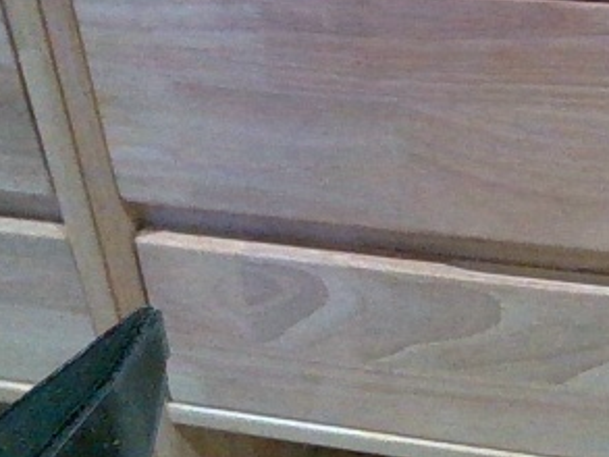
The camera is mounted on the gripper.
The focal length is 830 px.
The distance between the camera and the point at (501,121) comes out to thirty-seven centimetres.
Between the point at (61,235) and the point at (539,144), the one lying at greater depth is the point at (61,235).
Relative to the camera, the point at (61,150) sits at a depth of forty-seven centimetres.
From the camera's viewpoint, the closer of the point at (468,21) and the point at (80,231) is the point at (468,21).
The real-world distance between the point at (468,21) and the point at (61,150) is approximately twenty-four centimetres.
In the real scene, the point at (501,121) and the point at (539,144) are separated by two centimetres, point to point.
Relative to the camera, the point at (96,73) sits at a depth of forty-three centimetres.
